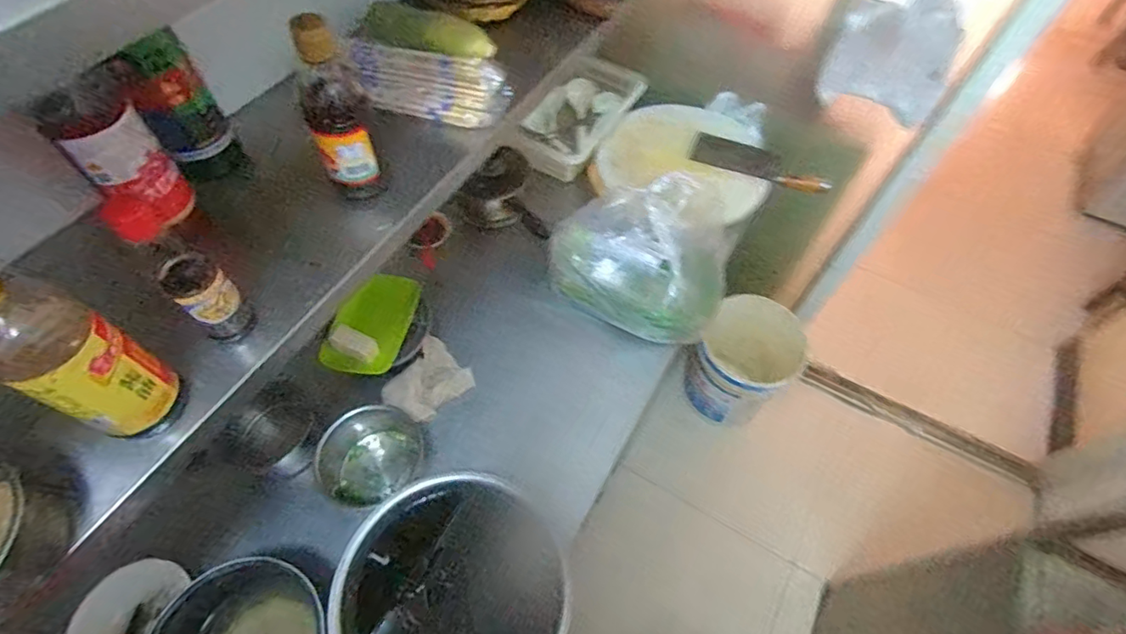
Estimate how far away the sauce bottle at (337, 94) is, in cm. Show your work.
Opposite edges: (299, 14), (369, 199)
True span ≈ 20.5 cm
Apparent span = √((369 - 299)² + (199 - 14)²) = 198 px
Focal length ≈ 530 px
Depth = focal length × true span / apparent span = 530 × 20.5 / 198 = 54.9 cm
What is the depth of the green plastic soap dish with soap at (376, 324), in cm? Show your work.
Opposite edges: (394, 274), (349, 374)
True span ≈ 17.1 cm
Apparent span = √((394 - 349)² + (374 - 274)²) = 110 px
Depth = focal length × true span / apparent span = 530 × 17.1 / 110 = 82.4 cm
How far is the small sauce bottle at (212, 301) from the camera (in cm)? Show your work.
Opposite edges: (169, 259), (246, 333)
True span ≈ 9.8 cm
Apparent span = √((246 - 169)² + (333 - 259)²) = 107 px
Depth = focal length × true span / apparent span = 530 × 9.8 / 107 = 48.5 cm
